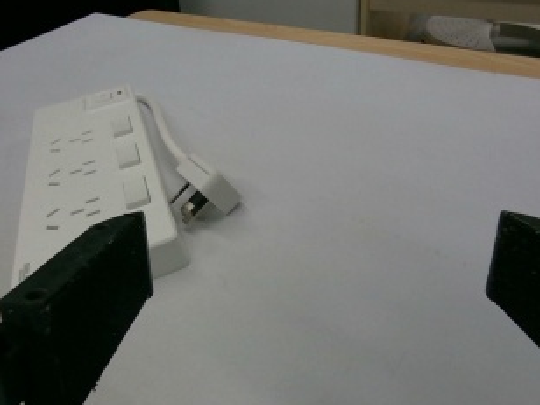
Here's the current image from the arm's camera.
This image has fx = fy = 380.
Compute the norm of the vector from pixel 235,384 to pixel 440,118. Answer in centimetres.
about 25.3 cm

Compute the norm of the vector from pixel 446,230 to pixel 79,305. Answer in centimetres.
about 20.2 cm

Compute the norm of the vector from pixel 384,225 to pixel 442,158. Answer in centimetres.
about 8.0 cm

